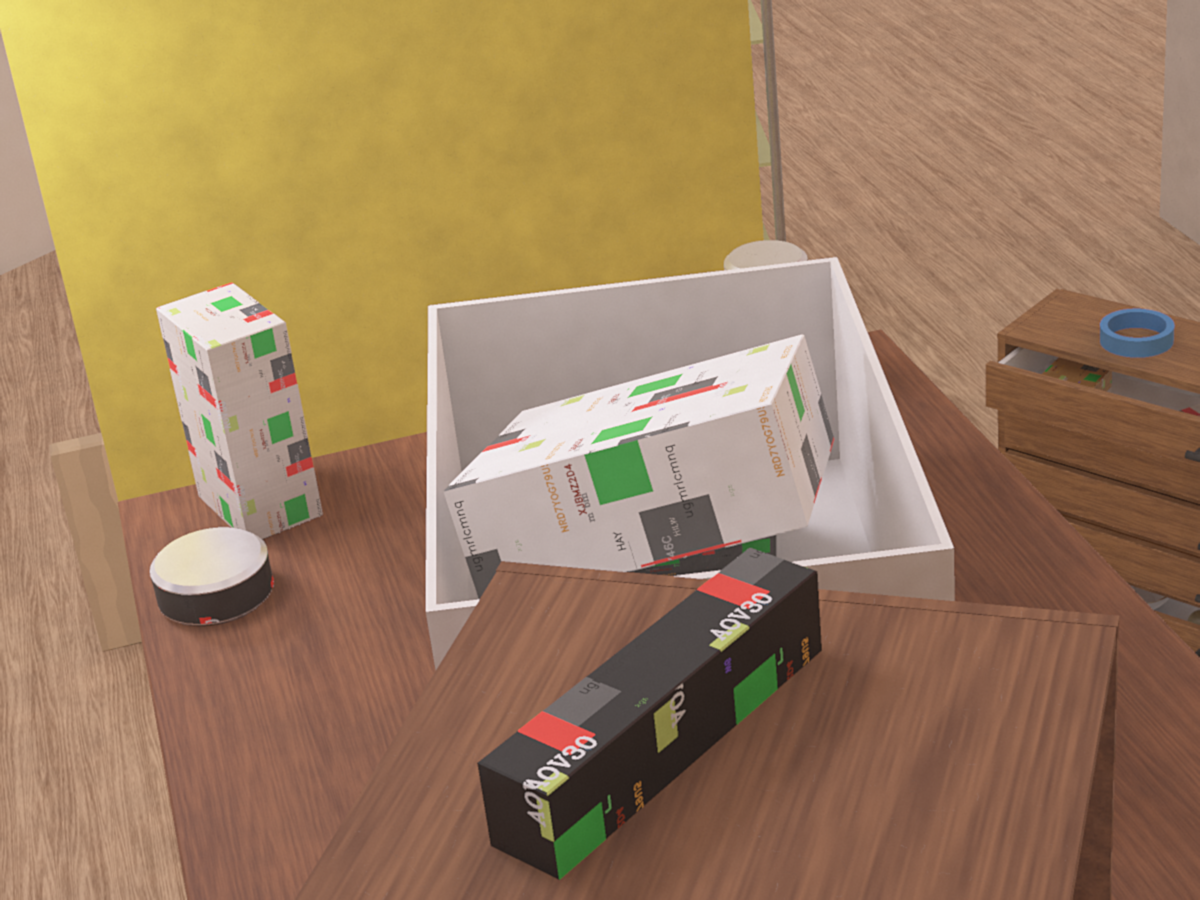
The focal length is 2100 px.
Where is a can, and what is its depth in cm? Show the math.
Pixel: (212, 576)
Edges: (154, 589), (269, 564)
Size in pixels = √((269 − 154)² + (589 − 564)²) = 118 px
Physical size ≈ 8.3 cm
Depth = focal length × physical size ÷ size in pixels = 2100 × 8.3 ÷ 118 = 147.7 cm
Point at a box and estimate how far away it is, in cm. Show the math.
Pixel: (649, 712)
Edges: (610, 658), (698, 758)
Size in pixels = √((698 − 610)² + (758 − 658)²) = 133 px
Physical size ≈ 5.8 cm
Depth = focal length × physical size ÷ size in pixels = 2100 × 5.8 ÷ 133 = 91.6 cm
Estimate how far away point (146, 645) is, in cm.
148.8
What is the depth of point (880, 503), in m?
1.418
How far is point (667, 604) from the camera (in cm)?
100.9
